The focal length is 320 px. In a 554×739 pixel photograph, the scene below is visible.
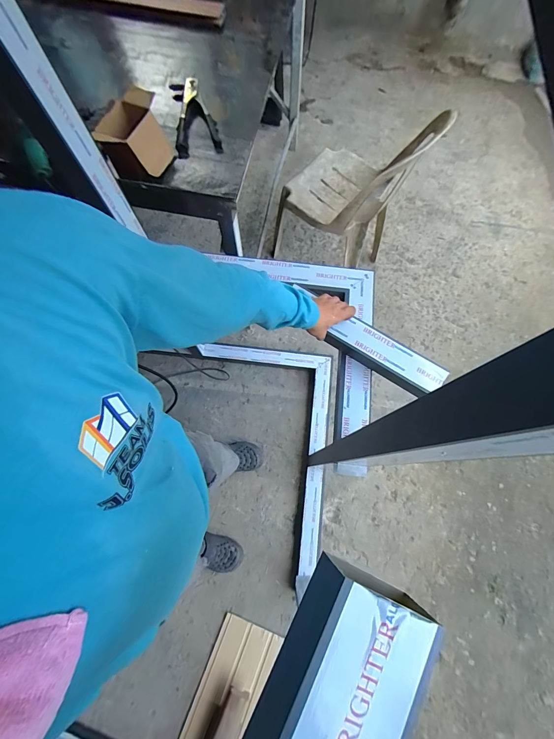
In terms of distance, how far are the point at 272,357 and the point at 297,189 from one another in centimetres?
71.5

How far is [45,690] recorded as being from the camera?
19.0cm

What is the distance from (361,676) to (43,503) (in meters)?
0.220

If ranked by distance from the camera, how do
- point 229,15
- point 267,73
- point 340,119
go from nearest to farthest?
point 267,73, point 229,15, point 340,119

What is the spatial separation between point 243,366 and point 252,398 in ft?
0.509

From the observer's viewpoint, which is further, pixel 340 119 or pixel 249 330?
pixel 340 119

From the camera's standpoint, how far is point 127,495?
0.256m

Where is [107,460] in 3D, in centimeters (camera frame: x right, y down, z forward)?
(-12.7, 6.8, 23.8)

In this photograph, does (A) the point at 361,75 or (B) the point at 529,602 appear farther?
(A) the point at 361,75

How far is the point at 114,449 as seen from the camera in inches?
9.61

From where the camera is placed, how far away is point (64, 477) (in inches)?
8.03

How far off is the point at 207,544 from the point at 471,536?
3.451 ft

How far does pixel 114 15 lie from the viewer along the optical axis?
1.048 metres

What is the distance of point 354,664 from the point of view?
19.1cm

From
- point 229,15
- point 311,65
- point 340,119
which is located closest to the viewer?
point 229,15

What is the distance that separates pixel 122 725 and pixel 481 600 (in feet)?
4.418

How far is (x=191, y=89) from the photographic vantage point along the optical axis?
0.906 m

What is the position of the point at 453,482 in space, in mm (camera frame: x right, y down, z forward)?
(739, 475, 1333)

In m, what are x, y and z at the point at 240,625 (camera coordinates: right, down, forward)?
(-0.134, 0.934, 1.162)

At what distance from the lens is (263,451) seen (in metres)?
1.354

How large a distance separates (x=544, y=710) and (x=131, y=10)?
2792 mm

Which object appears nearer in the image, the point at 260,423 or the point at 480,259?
the point at 260,423

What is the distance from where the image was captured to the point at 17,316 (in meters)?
0.182
